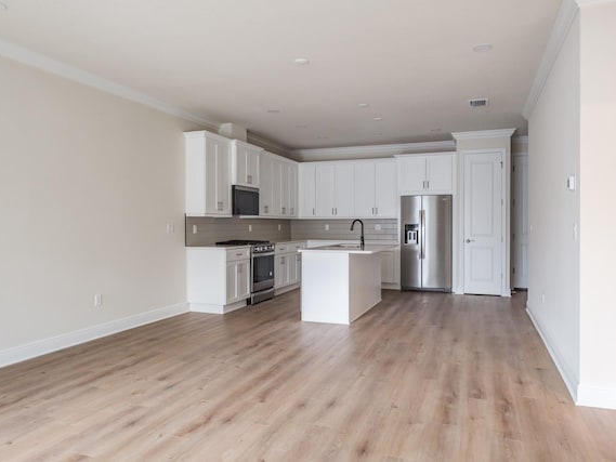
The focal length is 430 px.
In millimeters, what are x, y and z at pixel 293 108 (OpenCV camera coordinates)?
(-187, -1646, 5853)

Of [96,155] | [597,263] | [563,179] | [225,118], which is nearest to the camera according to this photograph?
[597,263]

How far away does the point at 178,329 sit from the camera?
505cm

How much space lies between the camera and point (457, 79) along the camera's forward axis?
4654mm

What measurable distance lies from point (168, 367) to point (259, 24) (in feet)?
9.56

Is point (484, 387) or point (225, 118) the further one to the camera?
point (225, 118)

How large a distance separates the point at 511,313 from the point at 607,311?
3.16m

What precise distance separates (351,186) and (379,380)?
17.8 feet

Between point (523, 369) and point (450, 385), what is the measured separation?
2.60 ft

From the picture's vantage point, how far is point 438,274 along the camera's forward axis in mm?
7467

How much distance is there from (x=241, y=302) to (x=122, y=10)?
4149 mm

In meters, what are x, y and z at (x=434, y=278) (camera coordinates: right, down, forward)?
(2.21, 0.83, 7.50)

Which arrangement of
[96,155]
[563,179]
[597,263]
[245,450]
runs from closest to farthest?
1. [245,450]
2. [597,263]
3. [563,179]
4. [96,155]

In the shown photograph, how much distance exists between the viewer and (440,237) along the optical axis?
7439 millimetres

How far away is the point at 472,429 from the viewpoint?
253cm

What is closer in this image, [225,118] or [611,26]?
[611,26]

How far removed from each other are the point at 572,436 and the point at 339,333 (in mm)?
2620

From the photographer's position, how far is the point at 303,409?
2840 millimetres

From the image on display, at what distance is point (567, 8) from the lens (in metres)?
2.98

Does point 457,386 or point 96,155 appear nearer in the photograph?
point 457,386

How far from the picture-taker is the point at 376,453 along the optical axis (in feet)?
7.48

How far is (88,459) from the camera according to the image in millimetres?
2281

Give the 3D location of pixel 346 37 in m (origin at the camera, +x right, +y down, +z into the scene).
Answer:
(0.33, -1.62, 3.63)
